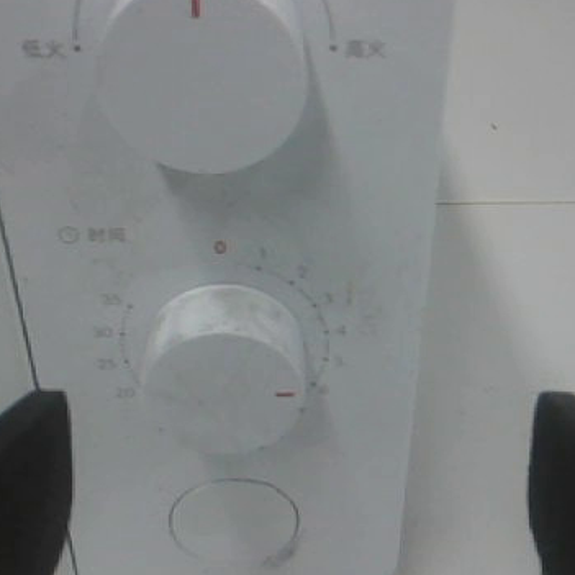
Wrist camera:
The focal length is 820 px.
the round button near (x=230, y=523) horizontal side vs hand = left
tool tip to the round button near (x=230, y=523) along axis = 8 cm
